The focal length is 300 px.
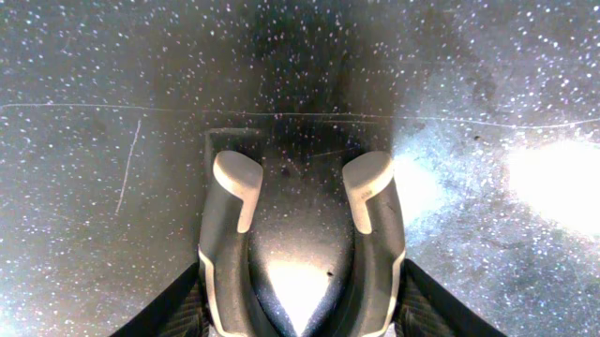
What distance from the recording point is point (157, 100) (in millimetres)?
76

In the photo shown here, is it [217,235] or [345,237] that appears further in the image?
[345,237]

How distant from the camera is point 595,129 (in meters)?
0.08

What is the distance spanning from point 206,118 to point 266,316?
0.225 feet

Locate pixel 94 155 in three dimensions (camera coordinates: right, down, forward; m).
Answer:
(-0.053, -0.004, 0.081)

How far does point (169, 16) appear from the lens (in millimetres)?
69

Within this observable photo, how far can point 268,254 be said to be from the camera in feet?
0.31

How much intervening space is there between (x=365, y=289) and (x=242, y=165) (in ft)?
0.15

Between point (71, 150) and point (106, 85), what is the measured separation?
21mm

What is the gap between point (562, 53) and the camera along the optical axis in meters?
0.07

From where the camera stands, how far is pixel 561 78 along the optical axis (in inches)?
3.04

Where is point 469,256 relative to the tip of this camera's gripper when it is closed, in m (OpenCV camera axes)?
(0.056, -0.008, 0.001)

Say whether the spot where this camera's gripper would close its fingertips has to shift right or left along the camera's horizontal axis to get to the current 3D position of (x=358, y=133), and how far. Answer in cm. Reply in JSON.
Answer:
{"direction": "right", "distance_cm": 1.7}

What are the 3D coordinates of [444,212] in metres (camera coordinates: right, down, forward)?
(0.045, 0.013, 0.090)

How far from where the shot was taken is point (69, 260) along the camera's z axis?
9.3 cm

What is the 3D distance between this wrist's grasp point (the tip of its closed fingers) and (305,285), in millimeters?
5

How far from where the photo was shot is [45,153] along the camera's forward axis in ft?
0.26

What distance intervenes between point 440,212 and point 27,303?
0.441ft

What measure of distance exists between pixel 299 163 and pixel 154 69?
0.04 metres

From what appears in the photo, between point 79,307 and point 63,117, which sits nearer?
point 63,117

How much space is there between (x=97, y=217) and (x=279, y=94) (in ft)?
0.21

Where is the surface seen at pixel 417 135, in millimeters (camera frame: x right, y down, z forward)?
(33, -9, 81)

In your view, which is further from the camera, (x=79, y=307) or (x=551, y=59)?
(x=79, y=307)

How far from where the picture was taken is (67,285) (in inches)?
3.80
